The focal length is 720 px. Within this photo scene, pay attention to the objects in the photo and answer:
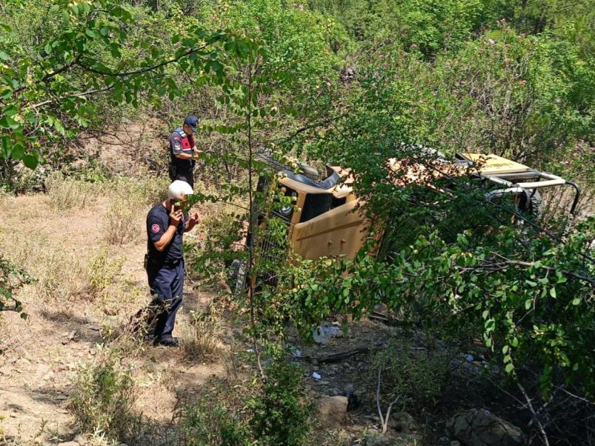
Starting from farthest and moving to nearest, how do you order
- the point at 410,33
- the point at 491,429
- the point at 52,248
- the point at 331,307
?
the point at 410,33 → the point at 52,248 → the point at 491,429 → the point at 331,307

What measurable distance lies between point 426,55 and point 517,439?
13.9m

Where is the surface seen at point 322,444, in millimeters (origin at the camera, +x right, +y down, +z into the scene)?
(169, 1499, 4866)

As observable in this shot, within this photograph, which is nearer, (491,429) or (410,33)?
(491,429)

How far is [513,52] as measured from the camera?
41.7ft

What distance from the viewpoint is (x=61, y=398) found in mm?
5660

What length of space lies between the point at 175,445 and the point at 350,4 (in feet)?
54.1

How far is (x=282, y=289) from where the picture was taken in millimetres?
5020

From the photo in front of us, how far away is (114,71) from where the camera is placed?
397 centimetres

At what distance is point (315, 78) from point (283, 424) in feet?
22.6

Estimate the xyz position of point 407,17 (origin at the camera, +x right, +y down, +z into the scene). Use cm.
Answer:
(278, -519, 1831)

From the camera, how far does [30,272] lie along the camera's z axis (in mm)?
7647

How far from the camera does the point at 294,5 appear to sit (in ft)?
53.3

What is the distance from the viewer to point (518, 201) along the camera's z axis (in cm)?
808

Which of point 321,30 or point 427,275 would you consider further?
point 321,30

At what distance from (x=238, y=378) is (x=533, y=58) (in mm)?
9241

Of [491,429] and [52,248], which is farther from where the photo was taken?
[52,248]

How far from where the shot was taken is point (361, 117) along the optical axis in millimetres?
5911

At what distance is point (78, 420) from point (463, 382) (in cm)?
324

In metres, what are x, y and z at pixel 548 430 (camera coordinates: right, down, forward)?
(1.84, 1.52, 5.32)

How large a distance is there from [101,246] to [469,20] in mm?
13070

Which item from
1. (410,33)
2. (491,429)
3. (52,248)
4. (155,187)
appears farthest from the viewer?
(410,33)

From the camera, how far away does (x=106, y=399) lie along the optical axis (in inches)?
208
